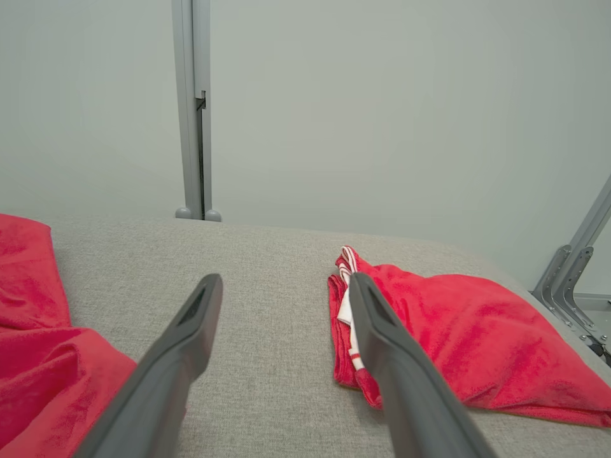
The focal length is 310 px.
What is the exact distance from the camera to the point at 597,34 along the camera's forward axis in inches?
27.26

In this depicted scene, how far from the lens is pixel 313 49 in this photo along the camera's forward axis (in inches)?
25.91

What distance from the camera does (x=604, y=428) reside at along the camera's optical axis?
22.4 cm

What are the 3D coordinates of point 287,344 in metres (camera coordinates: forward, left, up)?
(0.238, 0.013, -0.090)

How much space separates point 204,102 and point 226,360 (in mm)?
615

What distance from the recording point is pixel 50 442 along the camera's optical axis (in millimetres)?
106

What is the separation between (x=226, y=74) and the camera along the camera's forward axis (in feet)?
2.167

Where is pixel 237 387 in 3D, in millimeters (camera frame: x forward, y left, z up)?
(197, 45, -105)

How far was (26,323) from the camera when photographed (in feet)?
0.616

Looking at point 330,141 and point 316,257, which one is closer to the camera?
point 316,257

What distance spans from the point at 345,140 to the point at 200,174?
35.2 centimetres

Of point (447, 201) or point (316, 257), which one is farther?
point (447, 201)

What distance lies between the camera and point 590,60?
0.712 meters

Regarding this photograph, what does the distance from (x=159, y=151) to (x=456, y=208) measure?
0.737 metres

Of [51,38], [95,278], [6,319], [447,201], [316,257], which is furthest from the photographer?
[447,201]

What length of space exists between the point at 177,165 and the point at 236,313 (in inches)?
22.42

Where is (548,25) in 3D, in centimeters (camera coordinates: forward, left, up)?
(67.9, -49.3, 41.2)

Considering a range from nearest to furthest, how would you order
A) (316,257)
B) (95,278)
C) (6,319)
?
(6,319) → (95,278) → (316,257)

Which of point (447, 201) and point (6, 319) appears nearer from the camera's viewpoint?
point (6, 319)

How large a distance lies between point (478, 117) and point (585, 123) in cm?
25.9

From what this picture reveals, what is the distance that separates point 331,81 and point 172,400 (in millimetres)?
717

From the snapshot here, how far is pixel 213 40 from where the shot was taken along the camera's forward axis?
634 mm

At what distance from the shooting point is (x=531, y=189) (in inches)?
32.42
